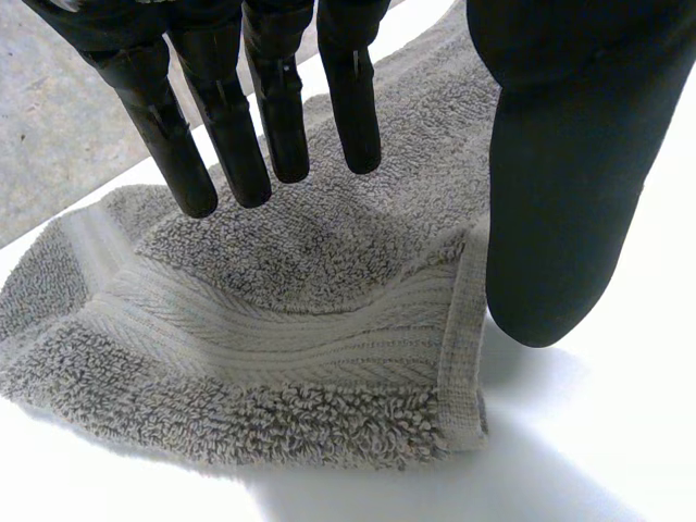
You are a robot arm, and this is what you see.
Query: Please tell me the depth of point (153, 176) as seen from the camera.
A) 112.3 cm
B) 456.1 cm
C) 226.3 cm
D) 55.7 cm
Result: D
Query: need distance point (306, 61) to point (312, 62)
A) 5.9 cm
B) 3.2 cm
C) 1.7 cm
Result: B
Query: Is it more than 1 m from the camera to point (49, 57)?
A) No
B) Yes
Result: A
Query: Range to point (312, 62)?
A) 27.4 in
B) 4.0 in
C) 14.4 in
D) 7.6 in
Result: A
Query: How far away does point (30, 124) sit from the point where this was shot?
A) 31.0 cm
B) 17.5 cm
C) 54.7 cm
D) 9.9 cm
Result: C
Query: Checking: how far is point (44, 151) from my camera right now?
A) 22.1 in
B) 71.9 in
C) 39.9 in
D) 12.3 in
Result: A
